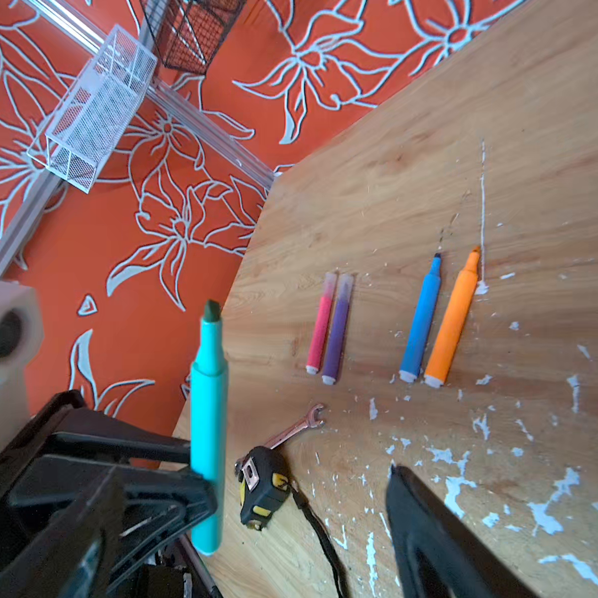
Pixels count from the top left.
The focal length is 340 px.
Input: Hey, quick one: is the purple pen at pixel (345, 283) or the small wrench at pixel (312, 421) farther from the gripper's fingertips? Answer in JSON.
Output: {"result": "purple pen"}
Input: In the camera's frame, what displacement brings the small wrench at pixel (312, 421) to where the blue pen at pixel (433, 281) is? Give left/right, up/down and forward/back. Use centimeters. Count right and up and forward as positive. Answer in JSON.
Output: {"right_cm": 10.5, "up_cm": 14.6, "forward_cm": -5.7}
